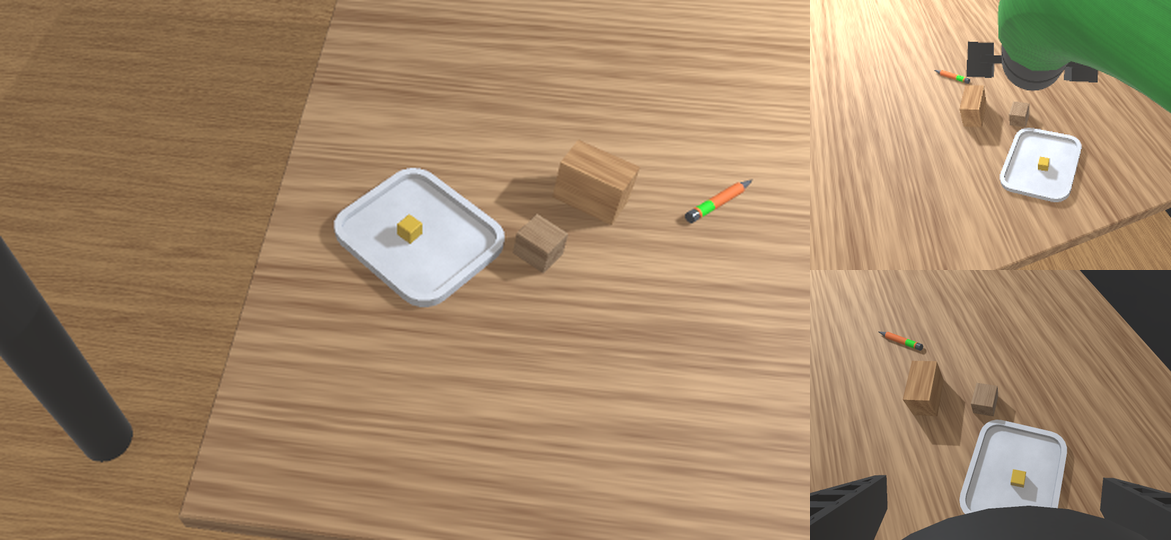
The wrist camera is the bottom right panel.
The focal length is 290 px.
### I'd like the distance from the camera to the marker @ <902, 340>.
The camera is 20.8 inches from the marker @ <902, 340>.

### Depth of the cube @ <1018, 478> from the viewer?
Approximately 15.4 inches.

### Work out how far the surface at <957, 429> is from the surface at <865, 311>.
Somewhere around 13.1 inches.

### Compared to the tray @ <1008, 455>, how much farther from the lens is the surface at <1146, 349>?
Something like 3.0 inches.

